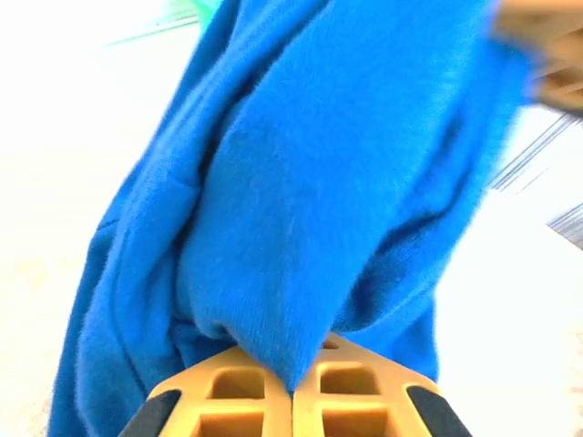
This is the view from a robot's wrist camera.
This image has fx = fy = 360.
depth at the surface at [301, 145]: 0.062 m.
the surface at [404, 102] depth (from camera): 0.058 m.
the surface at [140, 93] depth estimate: 0.447 m.
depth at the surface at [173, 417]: 0.056 m.
